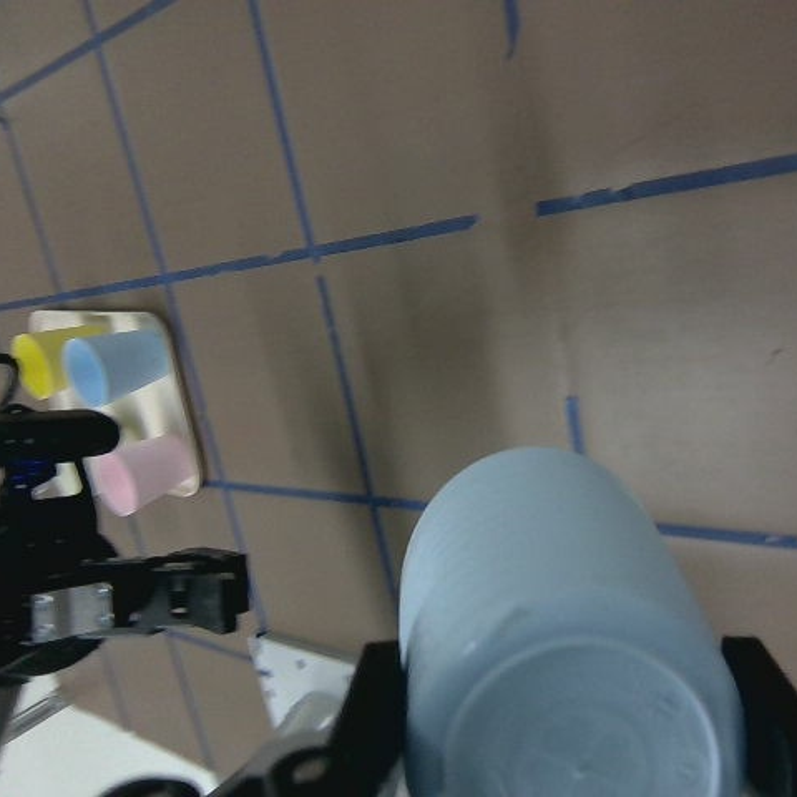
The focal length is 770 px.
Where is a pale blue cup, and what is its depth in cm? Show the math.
Position in the image: (107, 366)
Opposite edges: (67, 376), (170, 358)
Span in pixels = √((170 - 67)² + (376 - 358)²) = 105 px
Actual span ≈ 10.9 cm
Distance from the camera = focal length · actual span / span in pixels = 770 · 10.9 / 105 = 79.9 cm
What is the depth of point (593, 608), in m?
0.133
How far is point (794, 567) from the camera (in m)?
0.518
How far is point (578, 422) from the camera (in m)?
0.581
